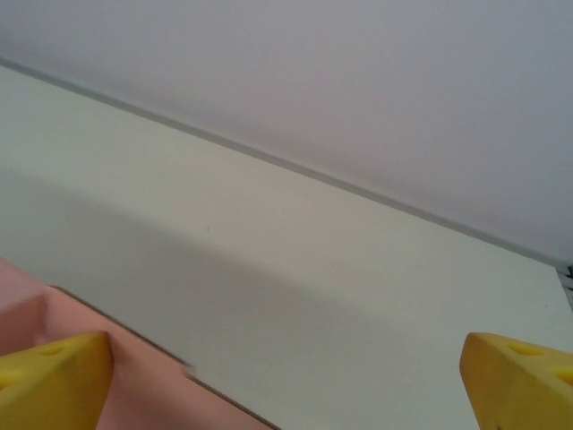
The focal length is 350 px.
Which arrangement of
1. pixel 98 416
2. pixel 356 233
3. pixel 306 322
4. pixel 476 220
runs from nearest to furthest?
pixel 98 416
pixel 306 322
pixel 356 233
pixel 476 220

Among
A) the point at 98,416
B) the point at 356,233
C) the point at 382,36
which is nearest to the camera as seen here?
the point at 98,416

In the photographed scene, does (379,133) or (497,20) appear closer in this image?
(497,20)

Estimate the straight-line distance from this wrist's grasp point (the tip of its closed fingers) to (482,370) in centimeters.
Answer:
4.8

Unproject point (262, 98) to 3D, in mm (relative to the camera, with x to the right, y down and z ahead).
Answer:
(-39, -179, 538)

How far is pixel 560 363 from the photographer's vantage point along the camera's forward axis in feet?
0.240

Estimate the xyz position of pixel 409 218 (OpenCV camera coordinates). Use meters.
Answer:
(0.191, 0.005, 0.550)

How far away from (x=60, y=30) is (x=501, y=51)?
2.109 feet

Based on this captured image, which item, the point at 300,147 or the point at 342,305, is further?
the point at 300,147

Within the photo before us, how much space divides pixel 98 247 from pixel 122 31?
1.143ft

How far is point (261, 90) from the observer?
20.86 inches

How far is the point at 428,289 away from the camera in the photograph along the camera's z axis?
0.455 m

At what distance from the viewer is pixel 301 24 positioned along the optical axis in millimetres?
451

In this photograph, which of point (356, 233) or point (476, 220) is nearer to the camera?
point (356, 233)

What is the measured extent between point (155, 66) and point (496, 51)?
0.481 m

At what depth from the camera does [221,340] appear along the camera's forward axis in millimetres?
343

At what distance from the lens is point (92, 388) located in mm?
84

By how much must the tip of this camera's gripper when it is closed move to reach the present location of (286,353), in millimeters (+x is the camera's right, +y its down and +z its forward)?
(-2, 103, 257)

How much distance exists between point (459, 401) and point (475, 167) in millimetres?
325

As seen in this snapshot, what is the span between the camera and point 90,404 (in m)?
0.084

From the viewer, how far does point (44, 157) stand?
45.5cm

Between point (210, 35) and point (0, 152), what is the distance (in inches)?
12.44

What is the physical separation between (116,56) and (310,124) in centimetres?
33.0

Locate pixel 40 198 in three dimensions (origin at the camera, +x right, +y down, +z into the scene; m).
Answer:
(-0.292, -0.019, 0.408)

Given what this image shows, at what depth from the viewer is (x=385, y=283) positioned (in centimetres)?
44.4

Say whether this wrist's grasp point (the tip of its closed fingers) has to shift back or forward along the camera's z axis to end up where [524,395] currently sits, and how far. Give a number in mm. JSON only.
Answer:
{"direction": "back", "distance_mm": 22}

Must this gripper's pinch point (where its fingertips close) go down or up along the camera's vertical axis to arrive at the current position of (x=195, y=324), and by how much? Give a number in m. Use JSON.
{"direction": "down", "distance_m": 0.074}
